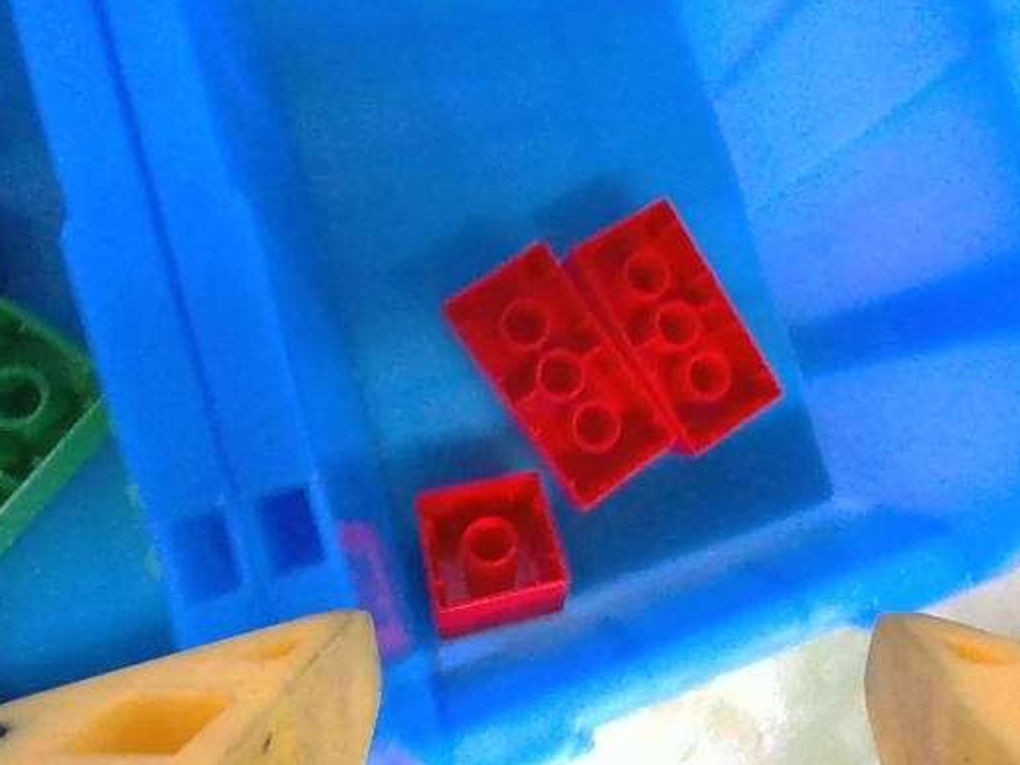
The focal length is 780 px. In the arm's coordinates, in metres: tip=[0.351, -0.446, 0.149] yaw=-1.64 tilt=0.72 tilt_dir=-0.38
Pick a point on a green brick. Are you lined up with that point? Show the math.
Green brick: pixel (20, 420)
Spot straight below the gripper: (517, 544)
Offset right in the image ≈ -0.113 m
Offset up in the image ≈ 0.027 m
Image right, in the arm's axes = (cos(yaw), sin(yaw)) = (cos(-1.64), sin(-1.64)) = (-0.069, -0.998)
Image up, in the arm's axes = (-sin(yaw), cos(yaw)) = (0.998, -0.069)
Move = offset right × image right + offset up × image up = -0.113 × (-0.069, -0.998) + 0.027 × (0.998, -0.069) = (0.035, 0.111) m
Goal = tip + move = (0.351, -0.446) + (0.035, 0.111) = (0.386, -0.335) m
Length of the move = √(0.035² + 0.111²) = 0.116 m
Lined up (within 0.02 m)? 0.116 ≥ 0.02, so no
